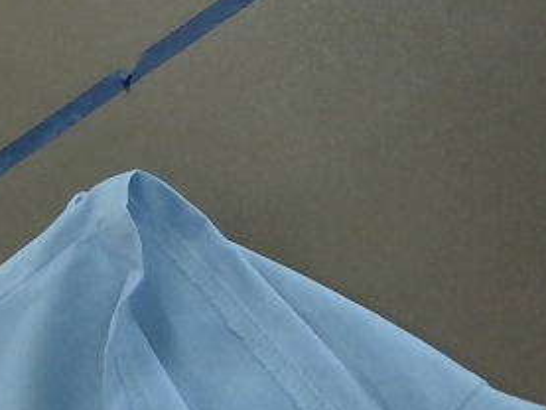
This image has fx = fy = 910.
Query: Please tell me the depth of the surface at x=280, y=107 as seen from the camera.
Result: 35 cm
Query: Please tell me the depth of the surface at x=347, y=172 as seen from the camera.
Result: 33 cm
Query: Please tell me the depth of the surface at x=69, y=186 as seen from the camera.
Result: 35 cm
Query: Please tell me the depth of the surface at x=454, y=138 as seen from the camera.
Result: 33 cm
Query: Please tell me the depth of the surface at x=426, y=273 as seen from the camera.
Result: 32 cm
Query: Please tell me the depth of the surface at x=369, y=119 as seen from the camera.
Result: 34 cm
